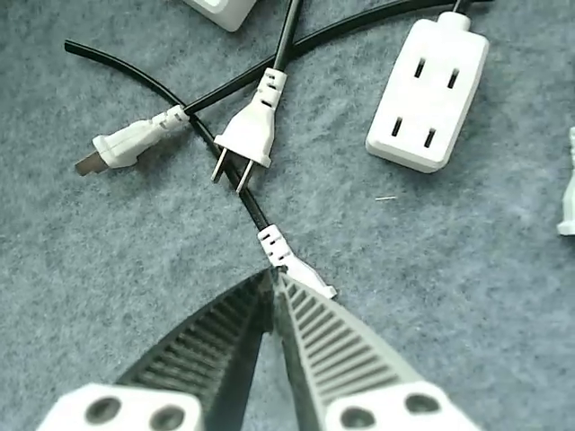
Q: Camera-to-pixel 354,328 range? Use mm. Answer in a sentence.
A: Seen from the camera, pixel 354,328 lies at a depth of 97 millimeters.
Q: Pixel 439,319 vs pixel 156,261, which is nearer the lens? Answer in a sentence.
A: Looking at pixel 439,319 and pixel 156,261, the camera sits closer to pixel 439,319.
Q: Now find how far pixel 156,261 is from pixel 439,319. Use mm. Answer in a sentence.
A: The Euclidean distance from pixel 439,319 to pixel 156,261 measures 125 millimeters.
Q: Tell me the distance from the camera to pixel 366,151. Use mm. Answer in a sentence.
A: From the look of it, pixel 366,151 is 166 millimeters from the camera.
